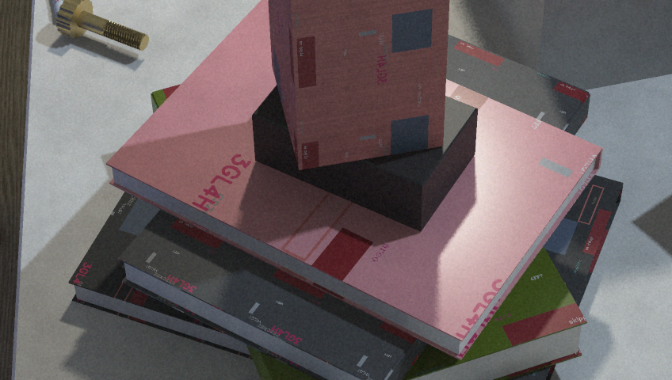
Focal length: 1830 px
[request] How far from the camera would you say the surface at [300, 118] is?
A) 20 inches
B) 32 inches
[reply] B)
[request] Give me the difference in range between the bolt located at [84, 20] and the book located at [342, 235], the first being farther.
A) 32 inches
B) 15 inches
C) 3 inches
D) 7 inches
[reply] D)
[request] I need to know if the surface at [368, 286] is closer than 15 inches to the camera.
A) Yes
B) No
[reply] B)
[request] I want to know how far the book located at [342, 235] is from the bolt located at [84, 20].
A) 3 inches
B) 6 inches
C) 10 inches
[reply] C)
